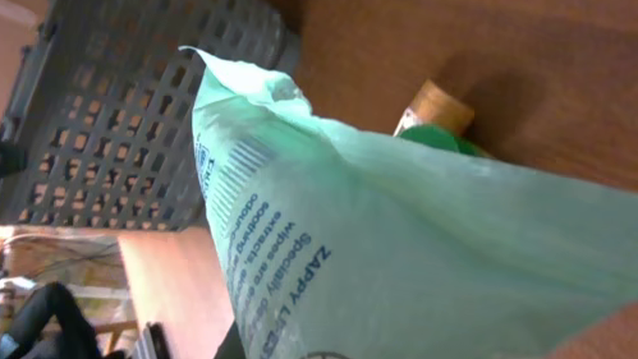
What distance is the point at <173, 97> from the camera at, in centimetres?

48.1 cm

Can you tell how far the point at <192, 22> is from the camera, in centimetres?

44.4 cm

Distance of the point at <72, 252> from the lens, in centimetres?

240.6 cm

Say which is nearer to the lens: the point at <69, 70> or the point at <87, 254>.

the point at <69, 70>

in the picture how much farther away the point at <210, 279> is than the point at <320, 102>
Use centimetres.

8.7 cm

